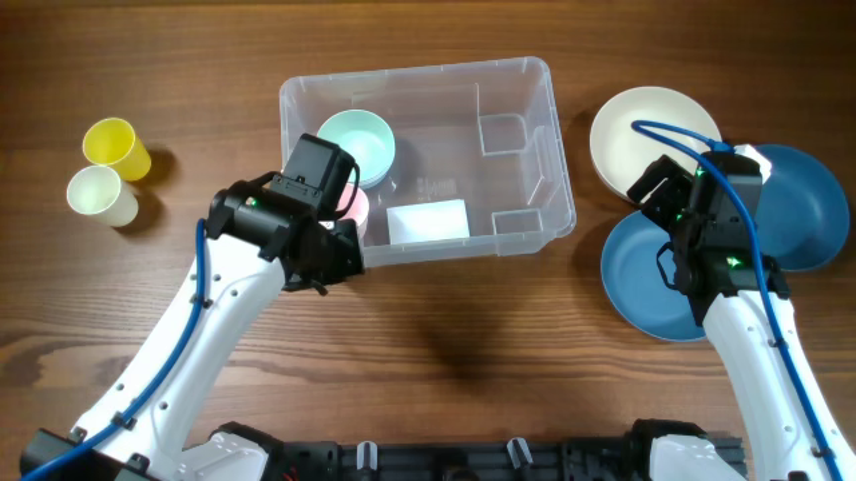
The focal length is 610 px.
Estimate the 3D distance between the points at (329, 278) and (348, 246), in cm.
4.1
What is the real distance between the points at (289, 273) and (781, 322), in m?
0.42
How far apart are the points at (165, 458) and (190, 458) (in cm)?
16.5
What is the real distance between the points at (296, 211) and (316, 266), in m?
0.13
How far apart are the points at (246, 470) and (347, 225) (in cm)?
28.1
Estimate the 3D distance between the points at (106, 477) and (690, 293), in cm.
53.5
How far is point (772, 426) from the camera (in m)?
0.46
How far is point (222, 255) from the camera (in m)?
0.48
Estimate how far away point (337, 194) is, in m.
0.60
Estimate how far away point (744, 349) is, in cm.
51.2
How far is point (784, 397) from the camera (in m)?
0.47
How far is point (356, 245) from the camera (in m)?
0.68
